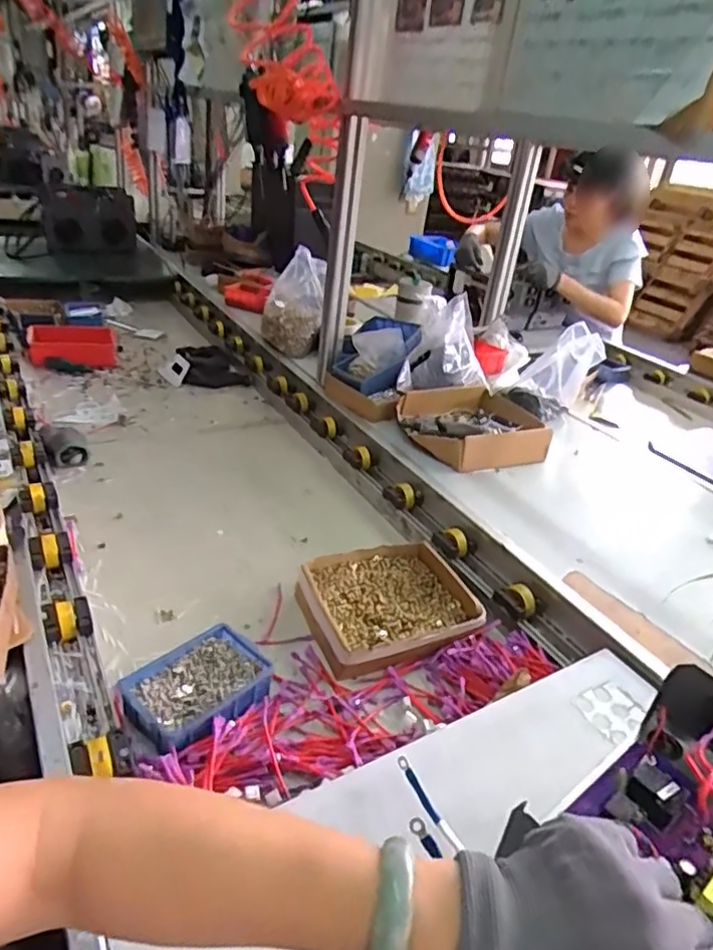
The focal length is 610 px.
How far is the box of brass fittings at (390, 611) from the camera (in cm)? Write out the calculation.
Opposite edges: (313, 639), (468, 588)
True size ≈ 22.8 cm
Apparent size = √((468 - 313)² + (639 - 588)²) = 163 px
Depth = focal length × true size / apparent size = 610 × 22.8 / 163 = 85.3 cm
